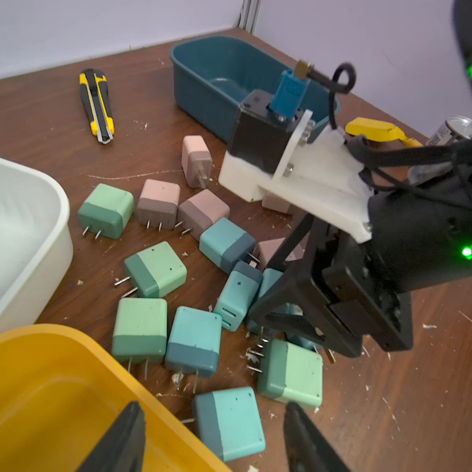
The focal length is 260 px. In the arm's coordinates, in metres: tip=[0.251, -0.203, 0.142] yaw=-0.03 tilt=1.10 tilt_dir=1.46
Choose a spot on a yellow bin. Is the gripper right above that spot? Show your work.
Yellow bin: at (14, 388)
Spot straight below the gripper: (192, 426)
Gap right in the image: about -0.120 m
Gap up in the image: about 0.024 m
Image right, in the arm's axes = (cos(yaw), sin(yaw)) = (cos(-0.03), sin(-0.03)) = (1.000, -0.030)
Image up, in the arm's axes = (-sin(yaw), cos(yaw)) = (0.030, 1.000)
Move = gap right * image right + gap up * image up = -0.120 * (1.000, -0.030) + 0.024 * (0.030, 1.000) = (-0.119, 0.028) m
Target = tip + move = (0.251, -0.203) + (-0.119, 0.028) = (0.132, -0.175) m
Length of the move = sqrt((-0.119)^2 + 0.028^2) = 0.122 m
Lined up (within 0.02 m)? 0.122 >= 0.02, so no
